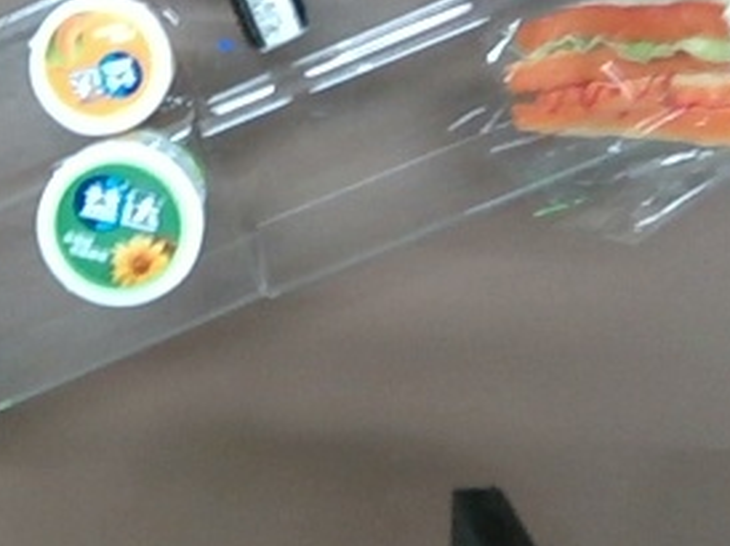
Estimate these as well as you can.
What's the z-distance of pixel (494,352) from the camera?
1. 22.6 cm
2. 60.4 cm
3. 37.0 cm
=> 2
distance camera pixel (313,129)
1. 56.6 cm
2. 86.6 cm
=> 1
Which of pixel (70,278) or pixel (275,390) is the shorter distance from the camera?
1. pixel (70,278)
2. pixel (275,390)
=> 1
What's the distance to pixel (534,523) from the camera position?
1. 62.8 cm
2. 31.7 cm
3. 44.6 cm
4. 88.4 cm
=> 1
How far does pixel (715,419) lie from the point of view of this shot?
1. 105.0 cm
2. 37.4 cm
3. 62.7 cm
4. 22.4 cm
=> 3
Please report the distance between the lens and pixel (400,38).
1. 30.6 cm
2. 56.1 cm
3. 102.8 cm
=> 2
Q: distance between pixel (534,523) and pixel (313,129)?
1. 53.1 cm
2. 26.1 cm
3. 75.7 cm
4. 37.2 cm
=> 2
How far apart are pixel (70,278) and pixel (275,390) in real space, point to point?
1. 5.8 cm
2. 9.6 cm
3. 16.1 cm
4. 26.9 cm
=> 4
